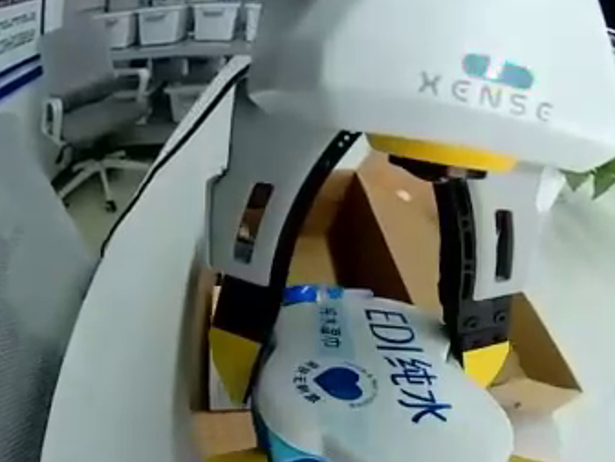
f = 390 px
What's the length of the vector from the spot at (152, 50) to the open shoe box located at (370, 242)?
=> 2.193 m.
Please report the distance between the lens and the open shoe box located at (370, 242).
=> 0.363 m.
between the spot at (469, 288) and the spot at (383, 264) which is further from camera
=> The spot at (383, 264).
